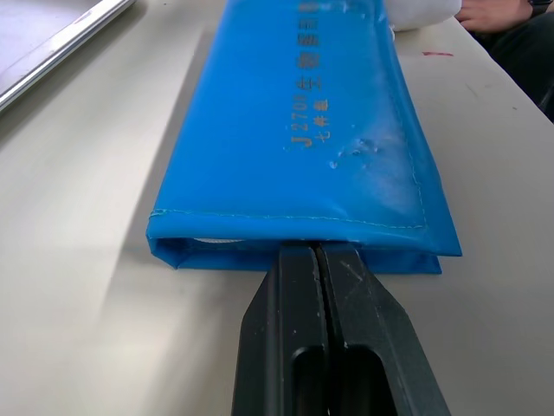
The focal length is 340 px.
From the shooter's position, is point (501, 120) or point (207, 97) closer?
point (207, 97)

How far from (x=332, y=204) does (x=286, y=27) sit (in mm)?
108

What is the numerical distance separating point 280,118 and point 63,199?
0.269ft

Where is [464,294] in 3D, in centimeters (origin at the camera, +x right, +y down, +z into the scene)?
(5.7, 2.7, 10.3)

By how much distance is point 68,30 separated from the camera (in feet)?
0.568

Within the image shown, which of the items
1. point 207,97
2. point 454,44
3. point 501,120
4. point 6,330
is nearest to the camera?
point 6,330

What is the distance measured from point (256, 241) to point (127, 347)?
44mm

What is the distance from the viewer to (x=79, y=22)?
18.1cm

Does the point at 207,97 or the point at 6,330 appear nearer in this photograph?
the point at 6,330

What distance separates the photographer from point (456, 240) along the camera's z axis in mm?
89

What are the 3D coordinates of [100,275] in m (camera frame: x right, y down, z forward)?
(-0.053, 0.020, 0.102)

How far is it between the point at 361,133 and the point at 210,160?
0.165 ft

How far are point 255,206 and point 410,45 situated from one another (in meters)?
0.190

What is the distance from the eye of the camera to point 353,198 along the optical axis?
0.095 metres

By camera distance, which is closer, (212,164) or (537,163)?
(212,164)

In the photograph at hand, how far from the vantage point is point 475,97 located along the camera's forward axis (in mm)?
180

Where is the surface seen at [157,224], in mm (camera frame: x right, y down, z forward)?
(-31, 5, 89)

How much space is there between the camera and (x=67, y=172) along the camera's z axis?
0.421ft

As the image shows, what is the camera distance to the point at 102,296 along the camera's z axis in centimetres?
9.7

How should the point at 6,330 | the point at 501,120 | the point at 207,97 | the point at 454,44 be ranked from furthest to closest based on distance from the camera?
the point at 454,44 > the point at 501,120 > the point at 207,97 > the point at 6,330

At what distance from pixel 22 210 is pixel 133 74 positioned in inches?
3.73

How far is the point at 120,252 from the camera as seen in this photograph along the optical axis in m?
0.107

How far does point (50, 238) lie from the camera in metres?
0.109
